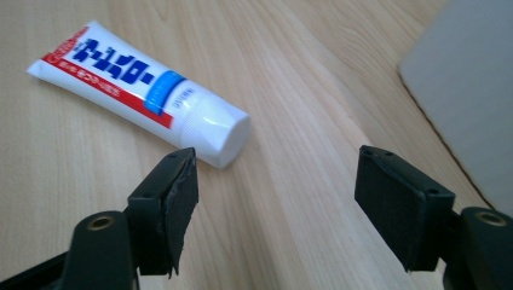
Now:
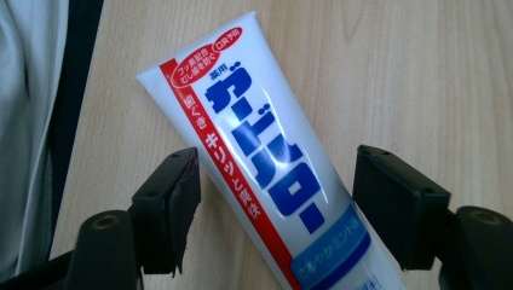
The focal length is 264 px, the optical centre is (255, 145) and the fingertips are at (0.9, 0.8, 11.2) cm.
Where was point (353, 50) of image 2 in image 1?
[169, 23]
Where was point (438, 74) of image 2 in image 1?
[227, 23]
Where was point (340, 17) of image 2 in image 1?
[154, 10]
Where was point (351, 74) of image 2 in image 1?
[172, 34]
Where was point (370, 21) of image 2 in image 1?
[174, 7]
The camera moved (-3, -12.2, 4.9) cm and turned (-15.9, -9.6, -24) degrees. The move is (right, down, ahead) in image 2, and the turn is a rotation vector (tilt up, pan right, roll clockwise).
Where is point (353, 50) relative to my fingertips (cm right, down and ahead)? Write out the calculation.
In image 1: (169, 23)
Lens distortion: small
With the camera's turn undone = (169, 23) rotated by (15.9, 9.6, 24) degrees = (285, -97)
Disparity in y = -97 - 50 = -147 px
Pixels from centre = -97 - 145 = -242 px
Depth = (focal length * move down - pixels from centre * move ahead) / disparity = (264 * (-12.2) - (-242) * 4.9) / (-147) = (-3220.8 - (-1185.8)) / (-147) = -2035 / (-147) = 13.8 cm
Right of the camera ≈ 5.2 cm
Down from the camera ≈ -5.1 cm
From the fingertips = (right, down, depth) - fingertips = (5.2, -5.1, 13.8) - (0.9, 0.8, 11.2) = (4.3, -5.9, 2.6) cm
Between the fingers? no
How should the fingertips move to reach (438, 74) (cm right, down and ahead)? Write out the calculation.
In image 1: (227, 23)
Lens distortion: small
With the camera's turn undone = (227, 23) rotated by (15.9, 9.6, 24) degrees = (350, -74)
Disparity in y = -74 - 74 = -148 px
Pixels from centre = -74 - 145 = -219 px
Depth = (focal length * move down - pixels from centre * move ahead) / disparity = (264 * (-12.2) - (-219) * 4.9) / (-148) = (-3220.8 - (-1073.1)) / (-148) = -2147.7 / (-148) = 14.5 cm
Right of the camera ≈ 10.2 cm
Down from the camera ≈ -4.0 cm
From the fingertips = (right, down, depth) - fingertips = (10.2, -4.0, 14.5) - (0.9, 0.8, 11.2) = (9.3, -4.8, 3.3) cm
Between the fingers? no
